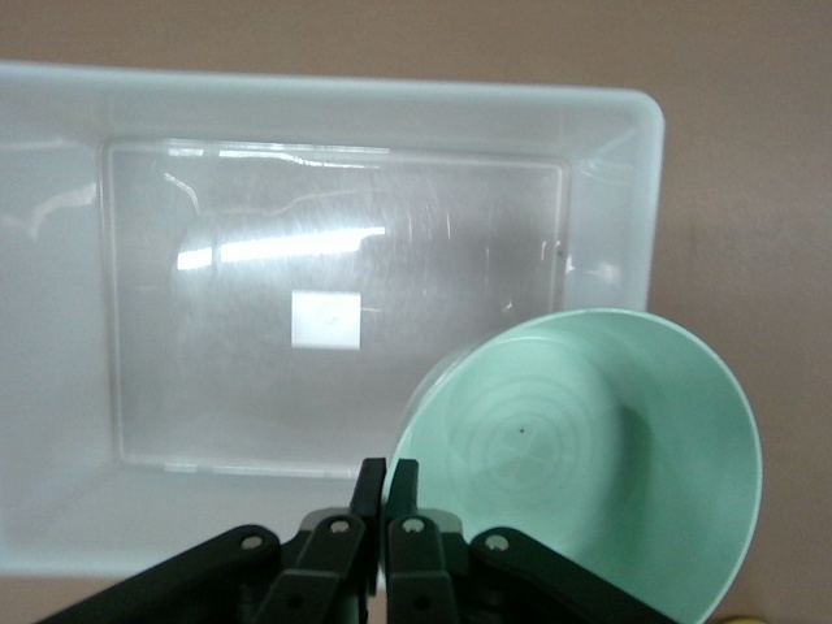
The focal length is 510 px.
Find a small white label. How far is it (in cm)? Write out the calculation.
Pixel: (325, 317)
Endpoints: (291, 319), (358, 321)
Span in pixels = sqrt((358 - 291)^2 + (321 - 319)^2) = 67 px
Real span ≈ 4.5 cm
Depth = focal length * real span / span in pixels = 510 * 4.5 / 67 = 34.3 cm
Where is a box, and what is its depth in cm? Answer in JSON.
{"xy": [243, 259], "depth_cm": 32.6}
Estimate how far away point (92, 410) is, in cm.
32.2
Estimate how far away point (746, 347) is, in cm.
33.7
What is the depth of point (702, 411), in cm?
15.8
